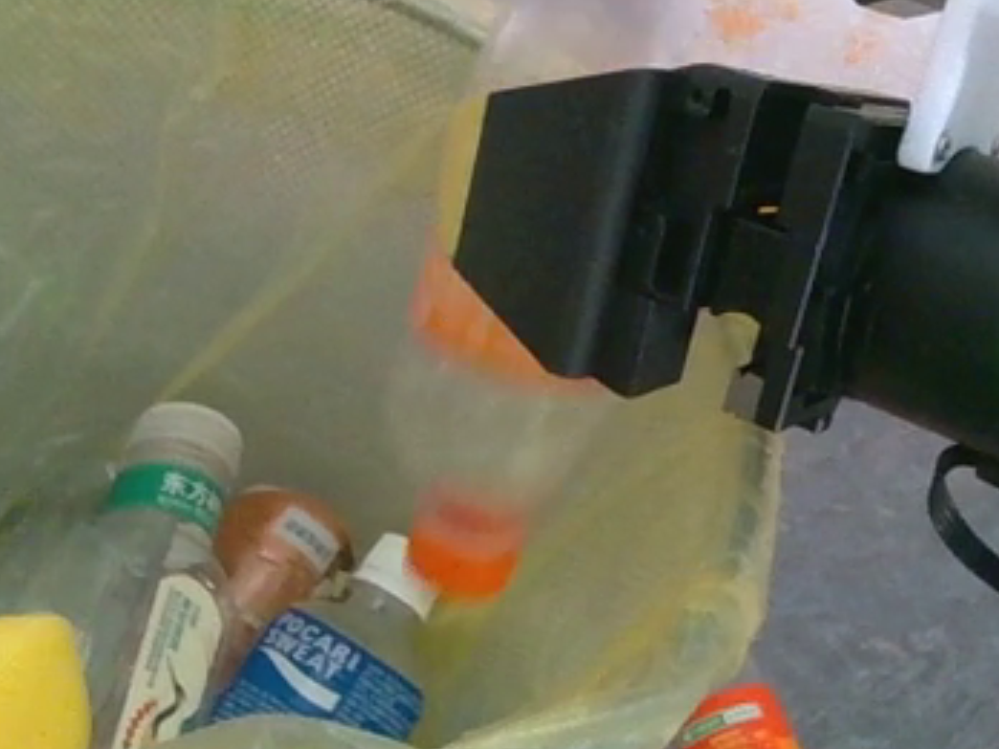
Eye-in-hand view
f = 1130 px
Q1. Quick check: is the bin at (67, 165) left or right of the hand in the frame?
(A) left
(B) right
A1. A

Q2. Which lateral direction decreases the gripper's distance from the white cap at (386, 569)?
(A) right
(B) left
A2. B

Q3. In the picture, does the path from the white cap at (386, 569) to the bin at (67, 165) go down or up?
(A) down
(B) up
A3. B

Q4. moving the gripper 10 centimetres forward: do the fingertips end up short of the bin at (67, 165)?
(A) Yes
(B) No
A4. A

